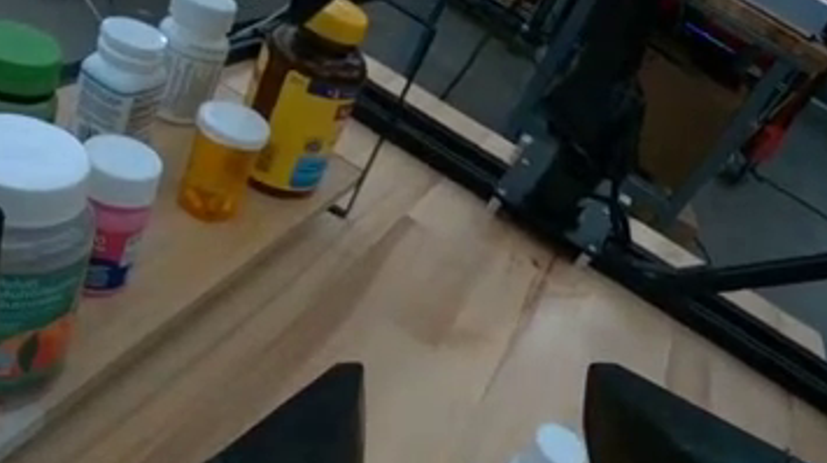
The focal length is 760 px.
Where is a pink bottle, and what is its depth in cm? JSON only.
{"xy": [122, 159], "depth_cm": 36.9}
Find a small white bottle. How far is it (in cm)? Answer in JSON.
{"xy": [201, 10], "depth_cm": 51.4}
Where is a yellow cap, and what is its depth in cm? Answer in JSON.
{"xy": [341, 29], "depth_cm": 48.5}
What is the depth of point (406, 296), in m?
0.61
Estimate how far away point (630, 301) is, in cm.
77.2
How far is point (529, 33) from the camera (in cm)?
381.4
